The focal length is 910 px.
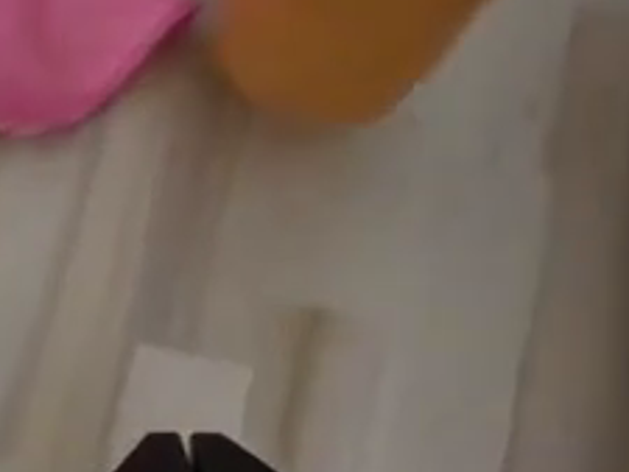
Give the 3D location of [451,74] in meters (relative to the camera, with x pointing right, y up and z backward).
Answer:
(0.048, 0.059, -0.364)

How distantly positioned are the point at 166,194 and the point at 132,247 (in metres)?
0.023

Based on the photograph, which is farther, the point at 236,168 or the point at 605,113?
the point at 605,113

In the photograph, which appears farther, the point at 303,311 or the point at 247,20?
the point at 303,311

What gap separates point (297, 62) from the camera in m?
0.284

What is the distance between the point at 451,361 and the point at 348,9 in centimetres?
13.8

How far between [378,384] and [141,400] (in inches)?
3.32

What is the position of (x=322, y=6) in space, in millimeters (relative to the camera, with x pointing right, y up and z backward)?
(1, 62, -261)

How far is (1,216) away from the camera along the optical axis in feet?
0.999

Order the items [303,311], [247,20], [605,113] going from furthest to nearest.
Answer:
[605,113] > [303,311] > [247,20]

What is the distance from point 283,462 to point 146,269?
0.270ft

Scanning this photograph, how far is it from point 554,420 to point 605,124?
0.374 ft

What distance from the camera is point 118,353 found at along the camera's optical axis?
1.002 feet

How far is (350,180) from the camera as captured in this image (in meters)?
0.343

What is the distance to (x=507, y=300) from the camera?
1.145 feet

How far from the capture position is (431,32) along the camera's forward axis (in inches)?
10.65

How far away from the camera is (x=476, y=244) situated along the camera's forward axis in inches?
13.80

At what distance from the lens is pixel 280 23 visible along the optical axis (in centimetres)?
27.5

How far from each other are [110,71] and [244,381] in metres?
0.117

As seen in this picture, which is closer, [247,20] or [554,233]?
[247,20]

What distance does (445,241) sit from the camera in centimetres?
34.8

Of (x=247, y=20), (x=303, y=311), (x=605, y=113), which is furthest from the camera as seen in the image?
(x=605, y=113)

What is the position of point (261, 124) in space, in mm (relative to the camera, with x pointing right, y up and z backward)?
(-21, 40, -339)
